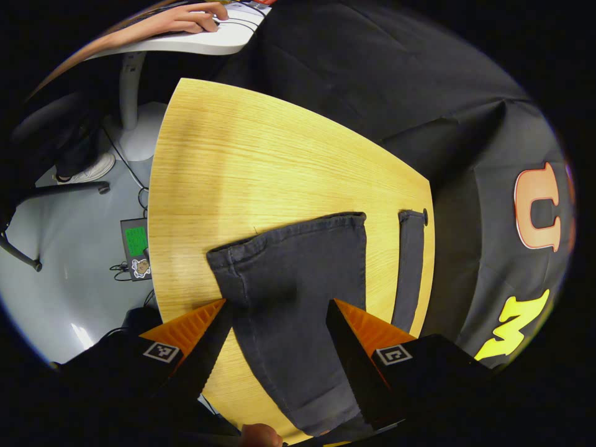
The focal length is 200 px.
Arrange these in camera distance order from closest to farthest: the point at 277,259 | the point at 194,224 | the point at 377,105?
the point at 194,224
the point at 277,259
the point at 377,105

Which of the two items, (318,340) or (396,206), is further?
(396,206)

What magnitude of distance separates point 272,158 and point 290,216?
7.2 centimetres

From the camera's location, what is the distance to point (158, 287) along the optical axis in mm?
114

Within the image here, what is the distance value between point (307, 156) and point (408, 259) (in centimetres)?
33.4

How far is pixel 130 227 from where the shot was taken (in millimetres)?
386

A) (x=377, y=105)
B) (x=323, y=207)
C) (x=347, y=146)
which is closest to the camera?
(x=323, y=207)

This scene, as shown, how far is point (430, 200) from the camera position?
1.956 ft

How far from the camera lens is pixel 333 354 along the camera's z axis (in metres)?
0.211

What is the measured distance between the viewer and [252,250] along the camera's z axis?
0.160 metres

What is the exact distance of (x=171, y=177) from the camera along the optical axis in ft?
0.422

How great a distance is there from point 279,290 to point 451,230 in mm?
662

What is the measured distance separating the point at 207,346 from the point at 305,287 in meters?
0.123

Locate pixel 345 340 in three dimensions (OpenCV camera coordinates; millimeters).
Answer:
(31, 82, 101)

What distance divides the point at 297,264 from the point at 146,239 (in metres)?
0.454

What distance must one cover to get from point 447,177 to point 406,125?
0.265 m

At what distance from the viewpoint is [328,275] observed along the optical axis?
0.701ft

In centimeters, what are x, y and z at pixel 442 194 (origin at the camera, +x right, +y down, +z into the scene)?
(52.3, -12.3, 57.3)

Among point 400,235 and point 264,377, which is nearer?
point 264,377

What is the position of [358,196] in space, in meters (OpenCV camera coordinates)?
(0.090, -0.046, 0.283)

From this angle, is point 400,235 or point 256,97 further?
point 400,235

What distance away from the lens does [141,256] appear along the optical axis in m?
0.392

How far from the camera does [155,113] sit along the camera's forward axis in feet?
2.208
